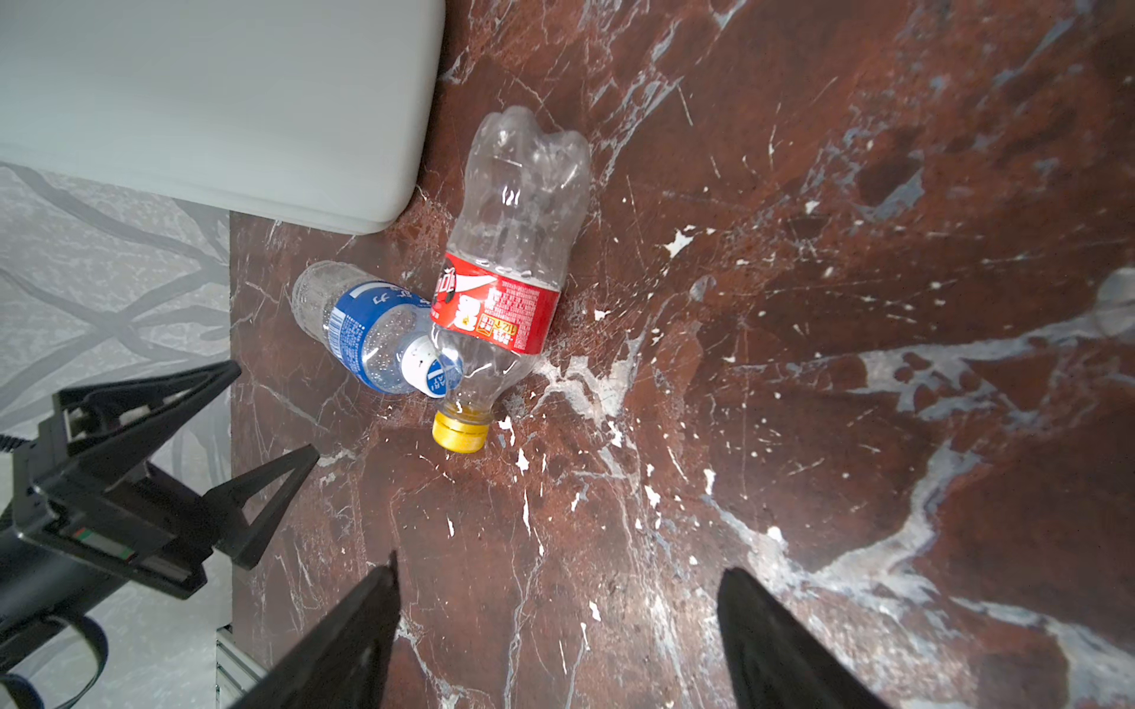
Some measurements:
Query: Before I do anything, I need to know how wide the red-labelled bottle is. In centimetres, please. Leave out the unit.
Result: 5.7
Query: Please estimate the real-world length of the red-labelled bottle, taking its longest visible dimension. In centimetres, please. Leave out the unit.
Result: 15.4
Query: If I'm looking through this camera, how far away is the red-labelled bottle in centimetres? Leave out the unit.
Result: 18.1
